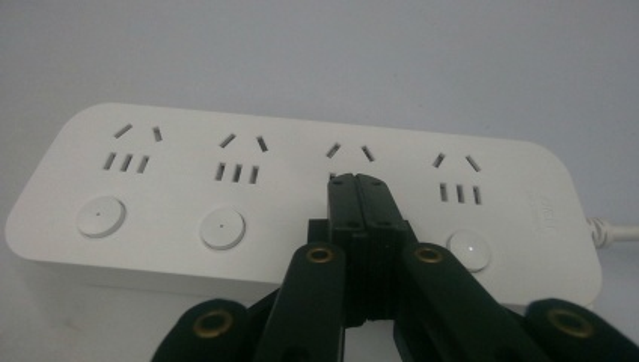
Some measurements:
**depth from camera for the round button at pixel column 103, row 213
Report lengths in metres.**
0.11

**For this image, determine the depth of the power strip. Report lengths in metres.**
0.12

